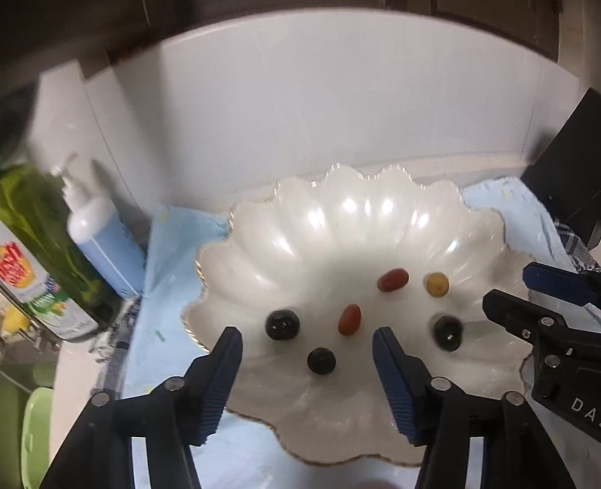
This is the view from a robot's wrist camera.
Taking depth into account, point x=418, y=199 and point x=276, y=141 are 16.5 cm apart.
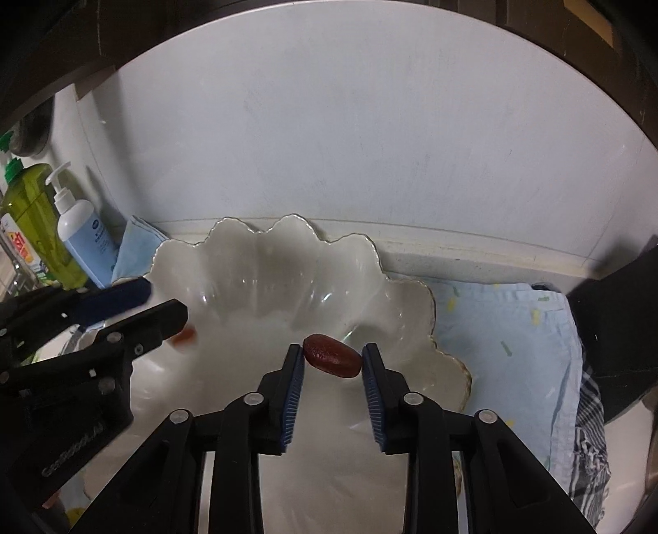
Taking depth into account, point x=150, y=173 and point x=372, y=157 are 21.4 cm apart.
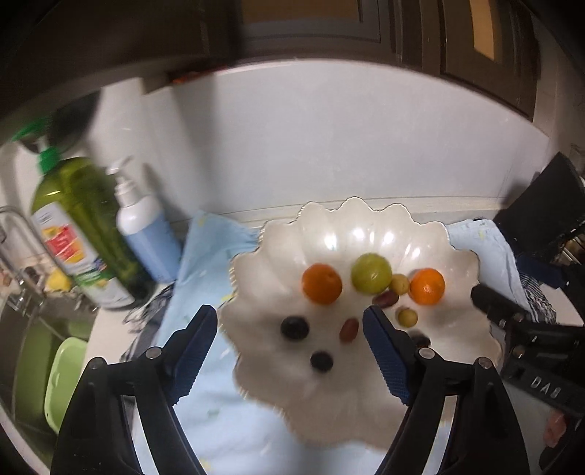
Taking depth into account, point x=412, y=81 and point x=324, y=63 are 11.1 cm apart.
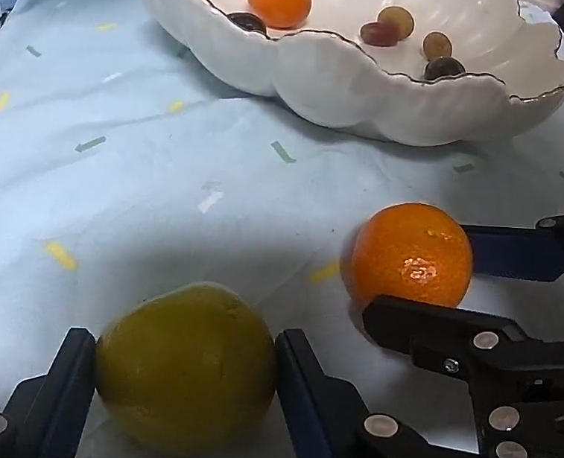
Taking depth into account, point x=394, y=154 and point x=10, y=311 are 19.2 cm apart.
